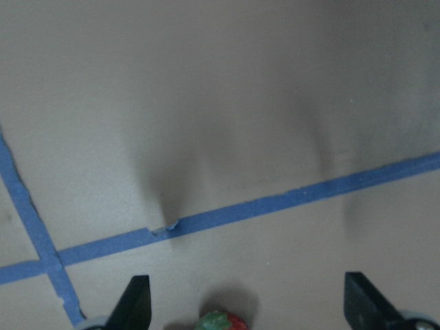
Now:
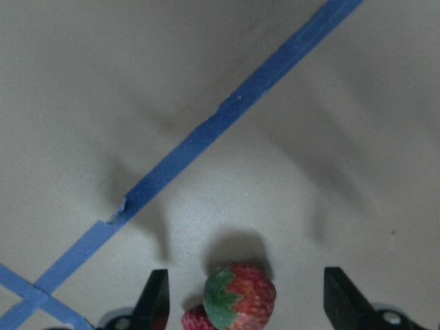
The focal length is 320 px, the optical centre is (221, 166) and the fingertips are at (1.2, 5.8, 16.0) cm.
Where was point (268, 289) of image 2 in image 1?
out of view
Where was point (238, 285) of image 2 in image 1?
out of view
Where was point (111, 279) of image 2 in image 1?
[122, 278]
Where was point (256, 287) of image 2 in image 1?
out of view
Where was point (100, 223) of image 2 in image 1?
[145, 230]
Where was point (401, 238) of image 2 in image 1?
out of view
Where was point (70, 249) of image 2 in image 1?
[107, 239]
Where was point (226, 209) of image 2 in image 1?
[245, 267]
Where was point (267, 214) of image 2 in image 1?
[272, 286]
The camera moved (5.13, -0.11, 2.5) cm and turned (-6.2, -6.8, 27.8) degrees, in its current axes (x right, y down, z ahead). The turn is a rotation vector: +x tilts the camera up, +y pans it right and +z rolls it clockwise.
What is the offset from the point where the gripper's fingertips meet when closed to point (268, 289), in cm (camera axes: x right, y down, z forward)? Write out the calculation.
Match in image 1: out of view, so can't triangulate
Depth by eye ≈ 14.5 cm
Right of the camera = (x − centre x) × depth / focal length = (268 − 221) × 14.5 / 320 = 2.1 cm
Down from the camera = (y − centre y) × depth / focal length = (289 − 166) × 14.5 / 320 = 5.6 cm
From the fingertips = (right, down, depth) − fingertips = (2.1, 5.6, 14.5) − (1.2, 5.8, 16.0) = (0.9, -0.2, -1.5) cm
If I closed now, would that point be between the fingertips? yes
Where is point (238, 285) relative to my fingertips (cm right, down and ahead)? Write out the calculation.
Match in image 1: out of view, so can't triangulate
Depth by eye ≈ 14.2 cm
Right of the camera = (x − centre x) × depth / focal length = (238 − 221) × 14.2 / 320 = 0.8 cm
Down from the camera = (y − centre y) × depth / focal length = (285 − 166) × 14.2 / 320 = 5.3 cm
From the fingertips = (right, down, depth) − fingertips = (0.8, 5.3, 14.2) − (1.2, 5.8, 16.0) = (-0.4, -0.5, -1.8) cm
If I closed now, would that point be between the fingertips? yes
